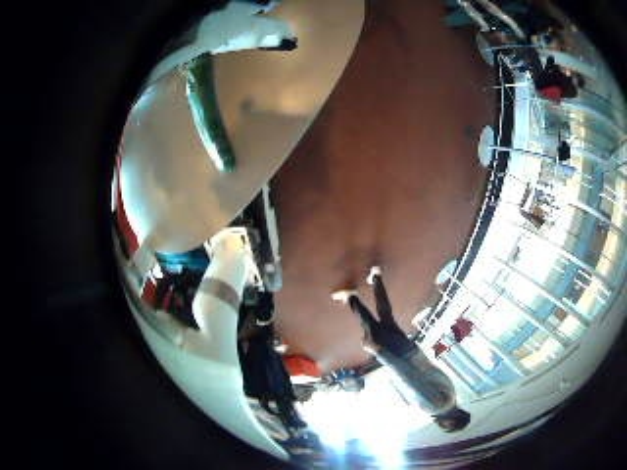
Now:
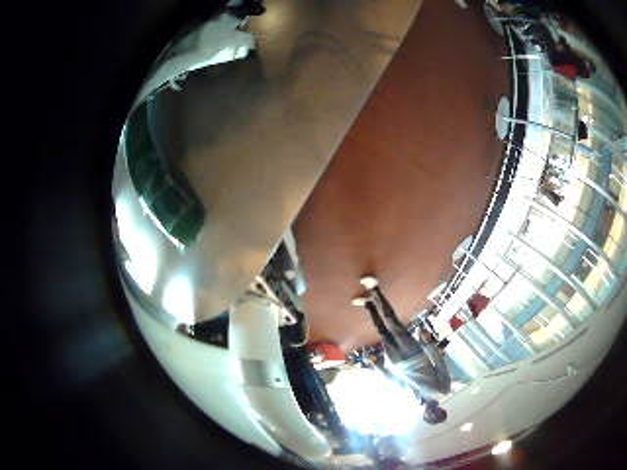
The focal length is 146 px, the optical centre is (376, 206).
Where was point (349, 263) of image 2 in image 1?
[329, 272]
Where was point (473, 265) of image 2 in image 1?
[458, 290]
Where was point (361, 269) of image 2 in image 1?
[343, 281]
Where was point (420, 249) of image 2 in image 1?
[402, 268]
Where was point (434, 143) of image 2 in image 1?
[415, 167]
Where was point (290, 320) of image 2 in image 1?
[258, 281]
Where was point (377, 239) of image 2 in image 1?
[358, 252]
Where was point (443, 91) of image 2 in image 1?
[427, 120]
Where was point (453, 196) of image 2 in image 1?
[436, 218]
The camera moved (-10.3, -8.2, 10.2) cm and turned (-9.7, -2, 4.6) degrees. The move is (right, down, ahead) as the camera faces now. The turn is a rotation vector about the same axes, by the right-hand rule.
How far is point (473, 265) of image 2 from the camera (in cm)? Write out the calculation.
Match in image 1: (458, 290)
Lens distortion: too large to triangulate
Depth by eye ≈ 272.1 cm
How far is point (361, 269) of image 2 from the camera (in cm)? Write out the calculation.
Match in image 1: (343, 281)
Lens distortion: too large to triangulate
Depth by eye ≈ 134.2 cm
